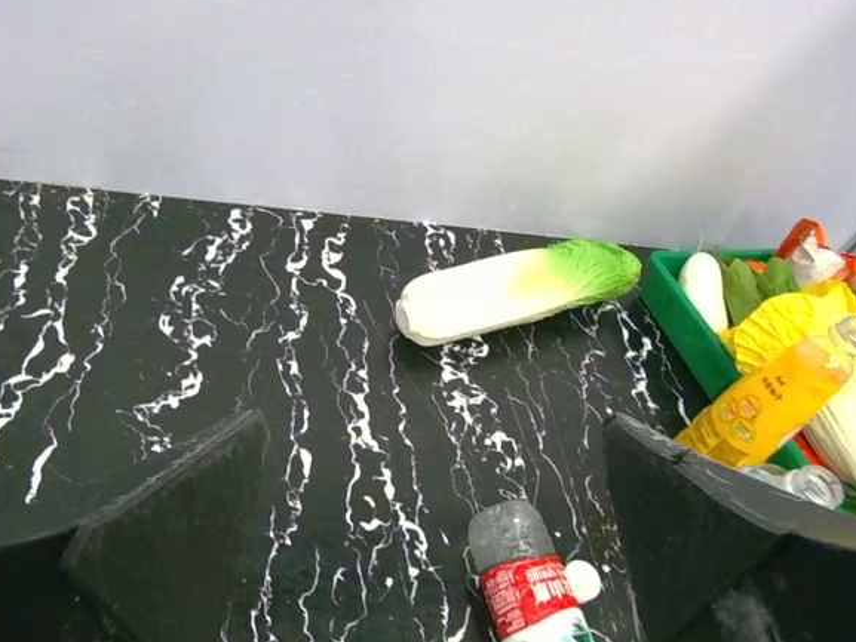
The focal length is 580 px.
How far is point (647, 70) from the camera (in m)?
0.619
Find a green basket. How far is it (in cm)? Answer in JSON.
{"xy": [675, 313], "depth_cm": 68.0}
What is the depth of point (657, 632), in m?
0.112
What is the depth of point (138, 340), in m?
0.527
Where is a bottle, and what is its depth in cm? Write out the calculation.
Location: (543, 629)
Endpoints: (496, 626), (575, 596)
Apparent size = sqrt((575 - 496)^2 + (626 - 596)^2) = 85 px
Physical size: about 6.0 cm
Depth = focal length * physical size / apparent size = 580 * 6.0 / 85 = 40.9 cm
